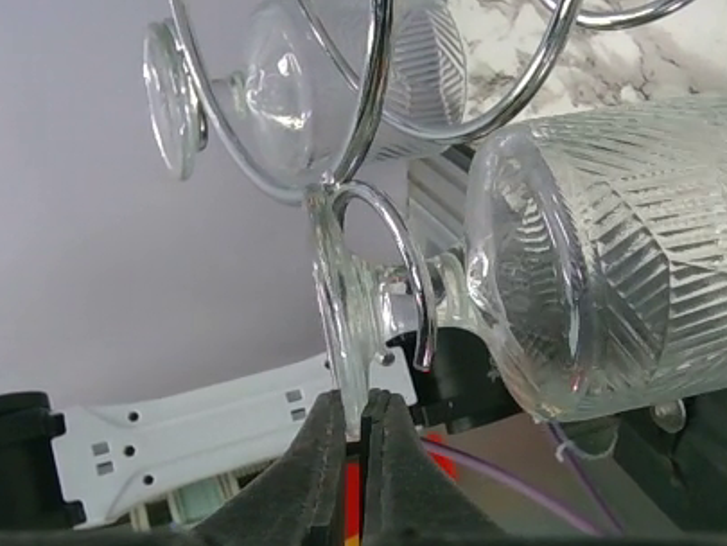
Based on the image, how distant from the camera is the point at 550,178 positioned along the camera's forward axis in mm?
149

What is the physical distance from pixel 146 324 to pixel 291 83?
0.473 metres

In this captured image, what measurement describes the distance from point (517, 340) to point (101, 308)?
57.2 centimetres

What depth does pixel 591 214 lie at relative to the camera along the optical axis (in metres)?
0.145

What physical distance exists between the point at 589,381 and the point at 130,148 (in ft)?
1.723

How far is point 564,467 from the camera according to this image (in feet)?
1.778

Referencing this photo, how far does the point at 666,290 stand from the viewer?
0.477 feet

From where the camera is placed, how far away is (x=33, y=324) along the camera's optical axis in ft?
2.086

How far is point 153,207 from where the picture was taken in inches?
24.75

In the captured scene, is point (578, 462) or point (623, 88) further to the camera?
point (578, 462)

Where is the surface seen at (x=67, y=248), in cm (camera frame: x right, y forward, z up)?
(-25.3, 61.6, 2.0)

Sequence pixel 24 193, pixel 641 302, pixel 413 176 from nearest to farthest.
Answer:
pixel 641 302, pixel 24 193, pixel 413 176

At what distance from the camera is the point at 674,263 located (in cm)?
14.6

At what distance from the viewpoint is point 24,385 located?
661mm

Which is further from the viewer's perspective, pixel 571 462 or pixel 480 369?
pixel 571 462

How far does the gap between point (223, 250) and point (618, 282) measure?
0.562 meters

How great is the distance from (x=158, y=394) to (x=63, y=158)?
258mm

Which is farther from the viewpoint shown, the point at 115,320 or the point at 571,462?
the point at 115,320

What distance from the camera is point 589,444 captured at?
1.655 ft

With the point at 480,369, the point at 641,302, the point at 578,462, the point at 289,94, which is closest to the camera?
the point at 641,302

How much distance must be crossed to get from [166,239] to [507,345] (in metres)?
0.537

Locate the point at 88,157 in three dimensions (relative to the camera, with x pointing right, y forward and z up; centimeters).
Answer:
(-22.4, 59.0, 9.4)

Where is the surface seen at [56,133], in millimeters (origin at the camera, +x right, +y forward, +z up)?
(-242, 572, 109)
